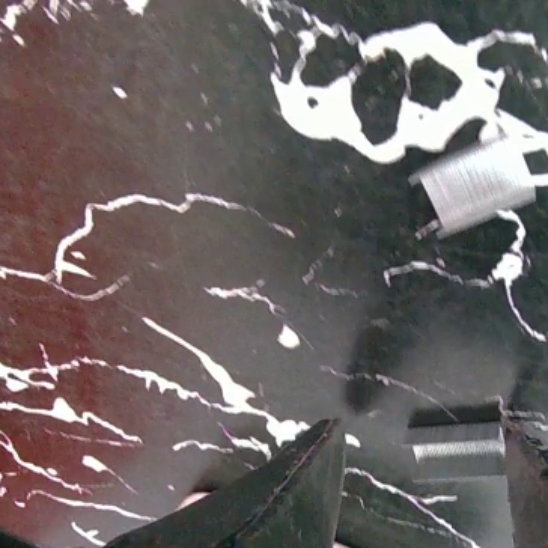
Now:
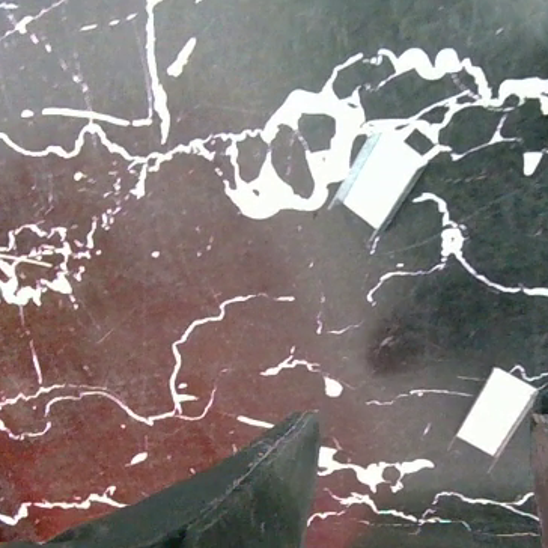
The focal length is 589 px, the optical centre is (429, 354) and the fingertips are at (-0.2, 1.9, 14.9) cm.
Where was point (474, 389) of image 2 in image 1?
[445, 399]
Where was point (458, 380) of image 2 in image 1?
[433, 385]
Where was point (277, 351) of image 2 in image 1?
[238, 275]
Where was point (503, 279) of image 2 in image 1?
[536, 323]
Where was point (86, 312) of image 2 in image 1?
out of view
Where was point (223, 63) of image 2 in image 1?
out of view
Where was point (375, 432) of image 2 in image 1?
[313, 395]
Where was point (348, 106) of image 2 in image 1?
[485, 80]
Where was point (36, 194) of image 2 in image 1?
out of view
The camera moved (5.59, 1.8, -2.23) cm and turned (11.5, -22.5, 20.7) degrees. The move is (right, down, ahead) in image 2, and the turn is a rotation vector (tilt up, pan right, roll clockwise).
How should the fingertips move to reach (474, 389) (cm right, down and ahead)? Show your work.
Match in image 1: (445, 399)
Lens distortion: small
Without the rotation = (445, 399) rotated by (-11.5, 22.5, -20.7) degrees = (734, 475)
Parallax in x = 734 - 474 = 260 px
Pixels from centre = 734 - 429 = 305 px
Depth = (focal length · move right - pixels from centre · move ahead) / parallax = (589 · 5.59 - 305 · (-2.23)) / 260 = (3292.51 - (-680.15)) / 260 = 3972.66 / 260 = 15.3 cm
Right of the camera = (x - centre x) · depth / focal length = (474 - 429) · 15.3 / 589 = 1.2 cm
Down from the camera = (y - centre y) · depth / focal length = (389 - 354) · 15.3 / 589 = 0.9 cm
From the fingertips = (right, down, depth) - fingertips = (1.2, 0.9, 15.3) - (-0.2, 1.9, 14.9) = (1.4, -1.0, 0.4) cm
Would the fingertips close on that exact spot? maybe
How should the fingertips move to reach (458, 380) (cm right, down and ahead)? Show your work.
Match in image 1: (433, 385)
Lens distortion: small
Without the rotation = (433, 385) rotated by (-11.5, 22.5, -20.7) degrees = (713, 464)
Parallax in x = 713 - 458 = 255 px
Pixels from centre = 713 - 429 = 284 px
Depth = (focal length · move right - pixels from centre · move ahead) / parallax = (589 · 5.59 - 284 · (-2.23)) / 255 = (3292.51 - (-633.32)) / 255 = 3925.83 / 255 = 15.4 cm
Right of the camera = (x - centre x) · depth / focal length = (458 - 429) · 15.4 / 589 = 0.8 cm
Down from the camera = (y - centre y) · depth / focal length = (380 - 354) · 15.4 / 589 = 0.7 cm
From the fingertips = (right, down, depth) - fingertips = (0.8, 0.7, 15.4) - (-0.2, 1.9, 14.9) = (1.0, -1.2, 0.5) cm
Would the fingertips close on that exact spot? maybe
